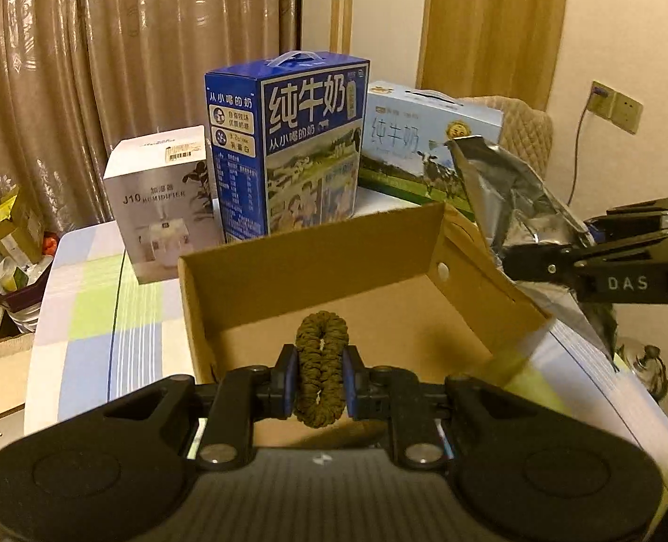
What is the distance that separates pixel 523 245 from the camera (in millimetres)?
180

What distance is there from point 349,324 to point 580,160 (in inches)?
33.94

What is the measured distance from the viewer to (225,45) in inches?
42.87

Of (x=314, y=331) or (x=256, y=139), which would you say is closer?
(x=314, y=331)

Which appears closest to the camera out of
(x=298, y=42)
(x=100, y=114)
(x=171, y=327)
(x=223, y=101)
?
(x=223, y=101)

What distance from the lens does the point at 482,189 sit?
0.594ft

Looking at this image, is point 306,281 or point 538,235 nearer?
point 538,235

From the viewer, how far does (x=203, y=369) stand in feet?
0.816

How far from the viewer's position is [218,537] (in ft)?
0.126

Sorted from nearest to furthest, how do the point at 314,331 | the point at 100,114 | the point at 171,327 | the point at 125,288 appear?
the point at 314,331 < the point at 171,327 < the point at 125,288 < the point at 100,114

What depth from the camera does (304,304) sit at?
1.454 feet

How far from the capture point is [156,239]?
423 mm

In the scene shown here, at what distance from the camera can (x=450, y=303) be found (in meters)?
0.475

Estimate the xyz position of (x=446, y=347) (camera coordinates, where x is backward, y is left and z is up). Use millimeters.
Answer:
(-421, -143, -96)

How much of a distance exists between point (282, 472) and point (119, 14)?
148.7 cm

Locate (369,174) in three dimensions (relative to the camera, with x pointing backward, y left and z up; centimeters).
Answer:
(-67.9, -7.1, 19.2)

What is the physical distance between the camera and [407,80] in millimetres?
689

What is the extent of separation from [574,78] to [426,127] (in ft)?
2.015

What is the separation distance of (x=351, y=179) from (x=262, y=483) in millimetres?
543

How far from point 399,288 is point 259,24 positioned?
1.176 metres

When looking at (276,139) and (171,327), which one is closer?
(276,139)

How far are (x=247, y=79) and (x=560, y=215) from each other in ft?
1.008

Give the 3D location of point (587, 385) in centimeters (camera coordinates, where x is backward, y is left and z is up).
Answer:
(-36.9, -34.9, -15.6)
